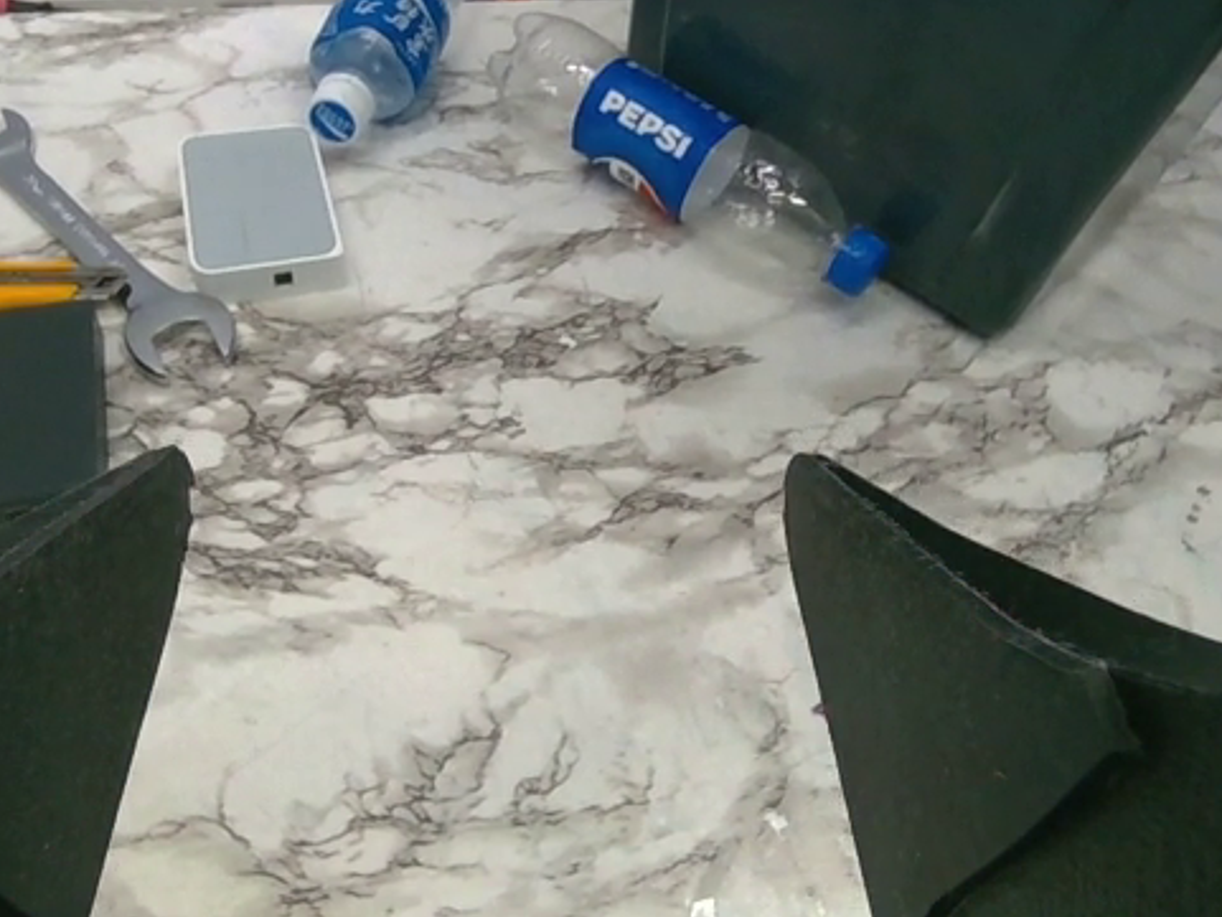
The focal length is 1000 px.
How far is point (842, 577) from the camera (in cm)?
12.4
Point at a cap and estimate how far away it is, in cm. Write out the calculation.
Position in the image: (346, 102)
Endpoints: (335, 140), (352, 74)
Apparent size = √((352 − 335)² + (140 − 74)²) = 68 px
Actual size ≈ 3.5 cm
Distance from the camera = focal length × actual size / apparent size = 1000 × 3.5 / 68 = 51.5 cm
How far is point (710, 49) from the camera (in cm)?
51.2
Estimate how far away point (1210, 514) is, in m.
0.441
